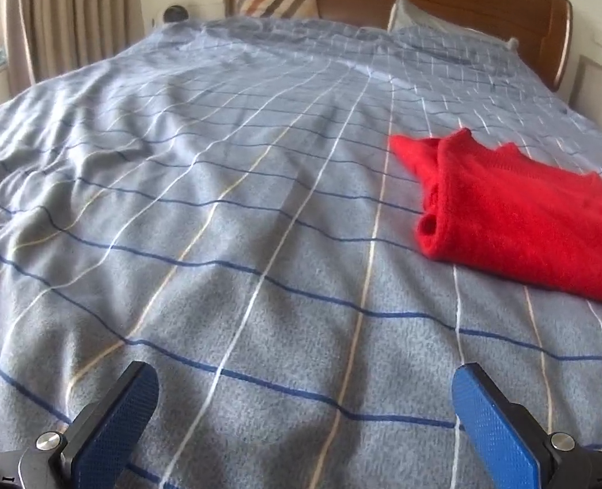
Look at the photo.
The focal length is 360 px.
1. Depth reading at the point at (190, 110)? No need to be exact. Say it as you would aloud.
Thirty-six centimetres.
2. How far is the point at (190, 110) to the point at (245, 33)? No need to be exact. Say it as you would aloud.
Eighty-one centimetres.
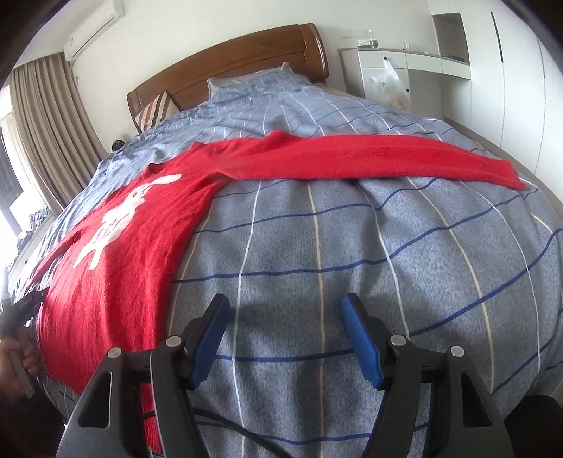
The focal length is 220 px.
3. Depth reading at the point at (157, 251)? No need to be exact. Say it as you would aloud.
Sixteen centimetres.
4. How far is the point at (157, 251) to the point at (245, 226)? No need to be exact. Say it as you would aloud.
Eight centimetres.
